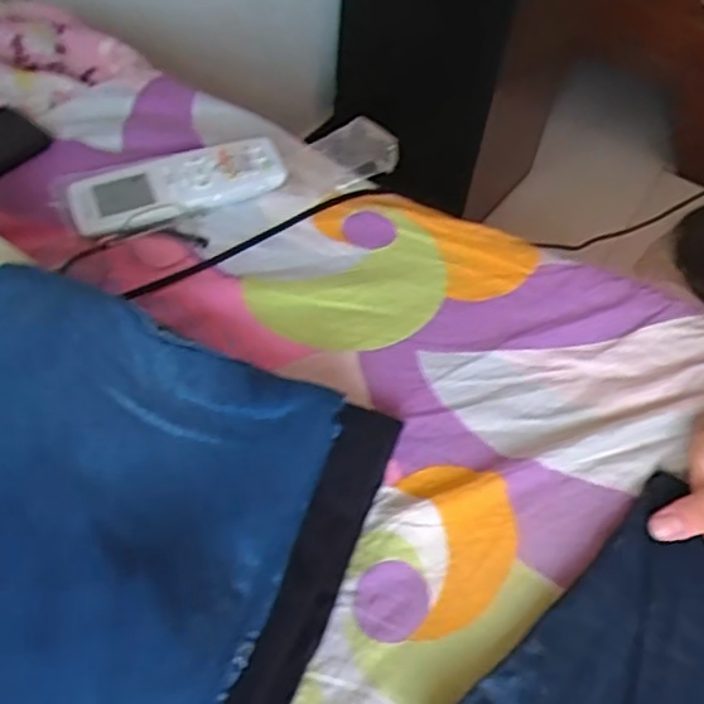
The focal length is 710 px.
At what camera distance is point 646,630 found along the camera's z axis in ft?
1.223

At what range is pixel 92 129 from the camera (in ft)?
1.892

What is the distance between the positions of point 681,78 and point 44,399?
142.4 cm

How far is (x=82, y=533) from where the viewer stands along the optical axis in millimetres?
357

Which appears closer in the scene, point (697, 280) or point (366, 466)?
point (366, 466)

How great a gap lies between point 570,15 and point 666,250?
47.5 centimetres

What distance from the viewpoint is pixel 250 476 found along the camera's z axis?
1.286 feet

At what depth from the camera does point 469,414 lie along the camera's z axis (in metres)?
0.452

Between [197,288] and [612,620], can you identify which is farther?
[197,288]

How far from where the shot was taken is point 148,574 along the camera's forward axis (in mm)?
348

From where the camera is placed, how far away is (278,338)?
0.480 metres

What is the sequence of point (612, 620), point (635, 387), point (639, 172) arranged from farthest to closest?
point (639, 172), point (635, 387), point (612, 620)

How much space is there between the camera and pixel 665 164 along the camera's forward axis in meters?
1.479

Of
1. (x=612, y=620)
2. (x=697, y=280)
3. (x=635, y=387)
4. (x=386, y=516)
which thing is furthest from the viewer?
(x=697, y=280)

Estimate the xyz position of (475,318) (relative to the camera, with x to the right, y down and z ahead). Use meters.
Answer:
(0.086, -0.024, 0.499)

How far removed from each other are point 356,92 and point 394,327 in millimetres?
1154

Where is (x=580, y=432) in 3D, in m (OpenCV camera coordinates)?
(0.145, 0.051, 0.449)

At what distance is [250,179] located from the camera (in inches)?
21.35

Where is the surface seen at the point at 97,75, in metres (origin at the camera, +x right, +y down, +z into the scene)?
(-0.234, -0.255, 0.654)

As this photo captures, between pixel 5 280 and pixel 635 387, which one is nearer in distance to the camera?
pixel 5 280

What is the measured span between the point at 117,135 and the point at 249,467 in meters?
0.320

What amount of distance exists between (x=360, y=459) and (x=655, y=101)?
1335 mm

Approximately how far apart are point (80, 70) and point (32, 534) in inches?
18.68
